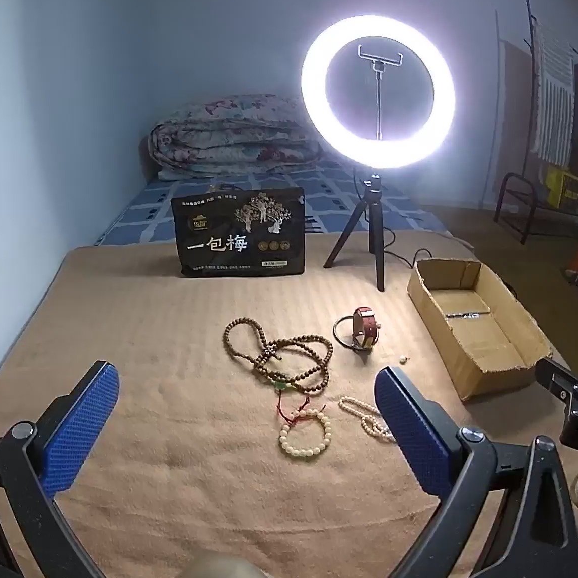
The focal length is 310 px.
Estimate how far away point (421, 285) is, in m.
0.42
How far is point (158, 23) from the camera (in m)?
1.14
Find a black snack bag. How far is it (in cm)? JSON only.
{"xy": [235, 232], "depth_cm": 55.4}
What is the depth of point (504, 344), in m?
0.36
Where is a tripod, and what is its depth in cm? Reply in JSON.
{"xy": [372, 197], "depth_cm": 49.6}
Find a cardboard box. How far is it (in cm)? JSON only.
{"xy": [488, 342], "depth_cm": 37.1}
